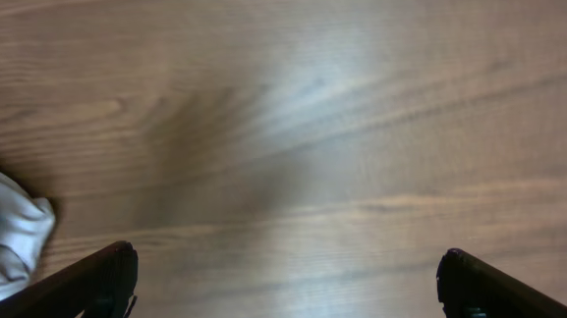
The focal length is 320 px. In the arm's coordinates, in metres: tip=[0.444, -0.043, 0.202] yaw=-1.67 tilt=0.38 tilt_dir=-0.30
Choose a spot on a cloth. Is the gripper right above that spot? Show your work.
Cloth: pixel (21, 218)
Where the gripper would land: (271, 163)
Gap right in the picture ≈ -0.197 m
Gap up in the picture ≈ -0.038 m
Picture right, in the arm's axes = (cos(yaw), sin(yaw)) = (cos(-1.67), sin(-1.67)) = (-0.099, -0.995)
Picture up, in the arm's axes = (-sin(yaw), cos(yaw)) = (0.995, -0.099)
Move = gap right × picture right + gap up × picture up = -0.197 × (-0.099, -0.995) + (-0.038) × (0.995, -0.099) = (-0.018, 0.200) m
New position = tip + move = (0.444, -0.043) + (-0.018, 0.200) = (0.426, 0.157) m
Length of the move = √((-0.018)² + 0.200²) = 0.201 m
Lined up (within 0.02 m)? 0.201 ≥ 0.02, so no
